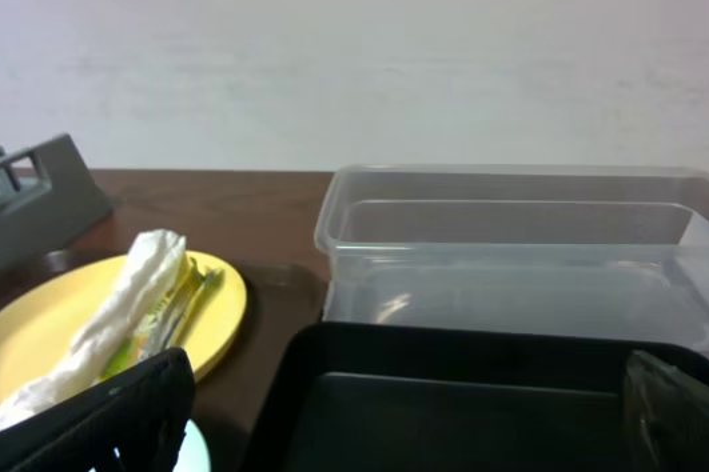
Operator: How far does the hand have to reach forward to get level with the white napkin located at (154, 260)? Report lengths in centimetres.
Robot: 24.4 cm
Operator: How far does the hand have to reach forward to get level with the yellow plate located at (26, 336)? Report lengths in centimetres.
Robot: 19.0 cm
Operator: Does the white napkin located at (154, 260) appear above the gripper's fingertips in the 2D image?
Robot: yes
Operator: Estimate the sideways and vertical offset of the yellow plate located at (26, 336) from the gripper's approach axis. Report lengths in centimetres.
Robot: 28.7 cm left, 13.9 cm down
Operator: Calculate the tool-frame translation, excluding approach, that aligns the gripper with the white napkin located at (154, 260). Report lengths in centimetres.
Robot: 20.8 cm left, 10.2 cm down
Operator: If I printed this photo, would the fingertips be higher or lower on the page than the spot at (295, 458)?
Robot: higher
